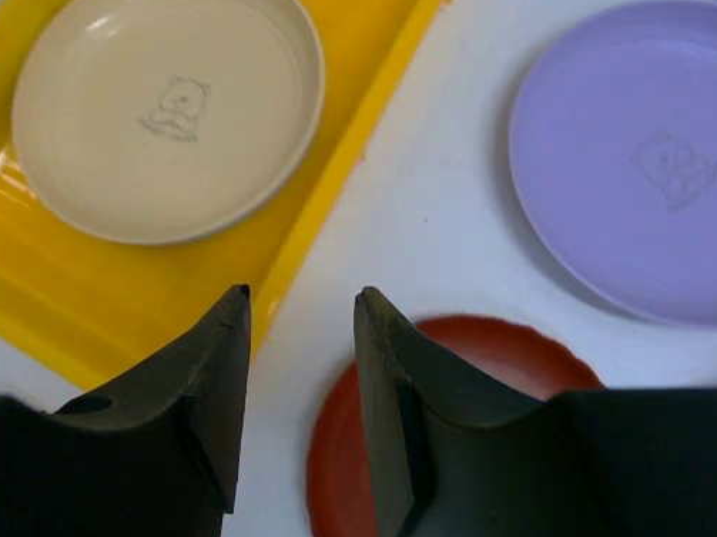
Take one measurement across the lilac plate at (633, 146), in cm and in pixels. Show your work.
True size ≈ 18.9 cm
Edge pixels: (633, 4), (633, 311)
Size in pixels = 311 - 4 = 307 px
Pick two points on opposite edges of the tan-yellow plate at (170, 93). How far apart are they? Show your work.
True size ≈ 19.5 cm
Edge pixels: (25, 171), (314, 27)
Size in pixels = √((314 - 25)² + (171 - 27)²) = 323 px
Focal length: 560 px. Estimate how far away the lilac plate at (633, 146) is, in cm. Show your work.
Distance from the camera = focal length · true size / size in pixels = 560 · 18.9 / 307 = 34.5 cm
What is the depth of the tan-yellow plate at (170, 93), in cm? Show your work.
Distance from the camera = focal length · true size / size in pixels = 560 · 19.5 / 323 = 33.8 cm
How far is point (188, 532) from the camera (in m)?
0.073
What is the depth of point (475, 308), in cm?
32.5
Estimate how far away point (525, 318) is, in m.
0.320
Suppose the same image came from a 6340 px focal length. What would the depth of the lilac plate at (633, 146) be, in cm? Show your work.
Distance from the camera = focal length · true size / size in pixels = 6340 · 18.9 / 307 = 390.3 cm
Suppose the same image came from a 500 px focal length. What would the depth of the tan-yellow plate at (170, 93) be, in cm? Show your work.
Distance from the camera = focal length · true size / size in pixels = 500 · 19.5 / 323 = 30.2 cm
